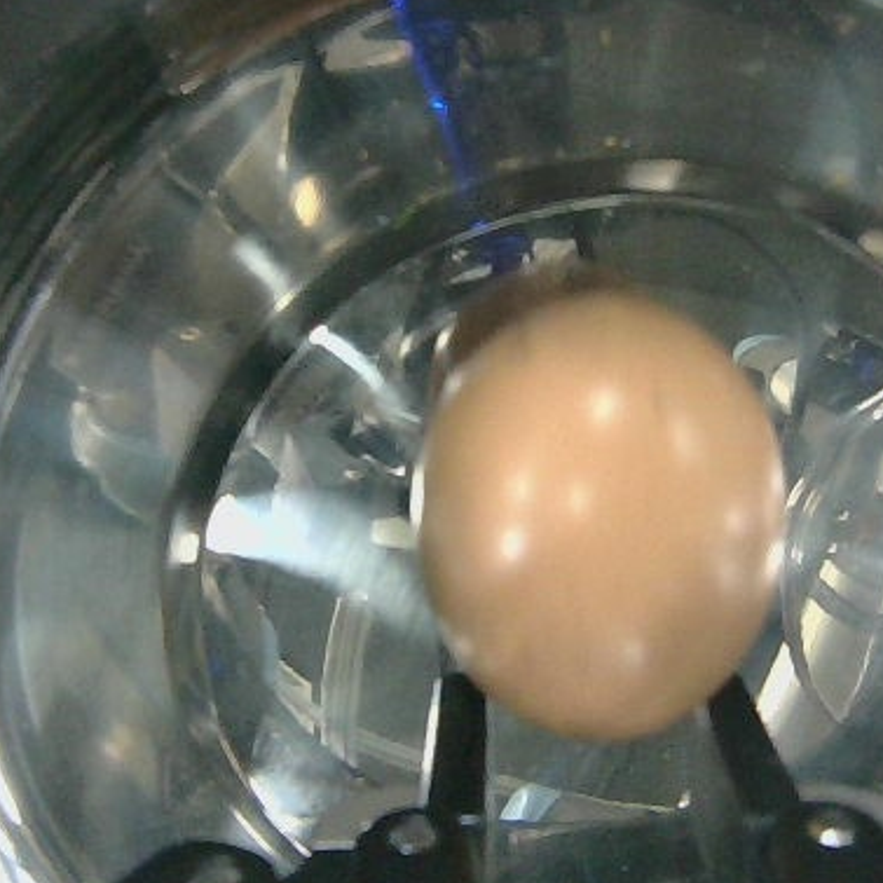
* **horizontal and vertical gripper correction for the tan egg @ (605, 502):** Right 0 cm / up 4 cm
